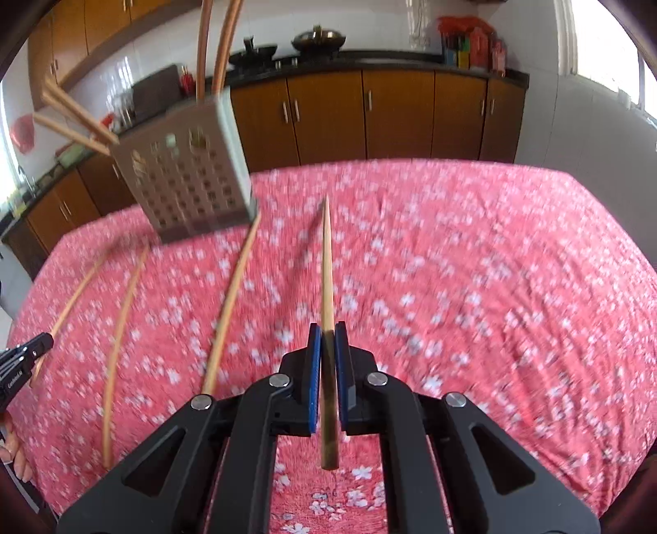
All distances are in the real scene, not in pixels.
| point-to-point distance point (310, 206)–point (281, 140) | 1141 millimeters |
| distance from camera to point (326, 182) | 317 millimeters |
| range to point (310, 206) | 283 millimeters |
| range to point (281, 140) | 1221 millimeters |
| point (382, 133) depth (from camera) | 1254 millimeters |
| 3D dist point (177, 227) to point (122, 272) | 99 millimeters |
